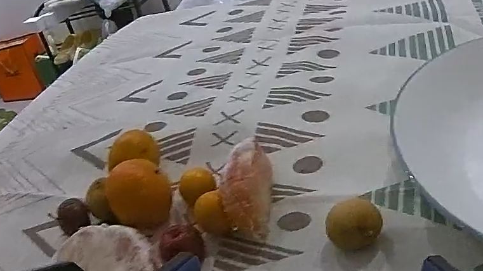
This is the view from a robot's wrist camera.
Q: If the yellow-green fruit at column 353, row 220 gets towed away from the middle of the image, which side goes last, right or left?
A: left
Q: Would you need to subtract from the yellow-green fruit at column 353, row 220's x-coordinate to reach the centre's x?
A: yes
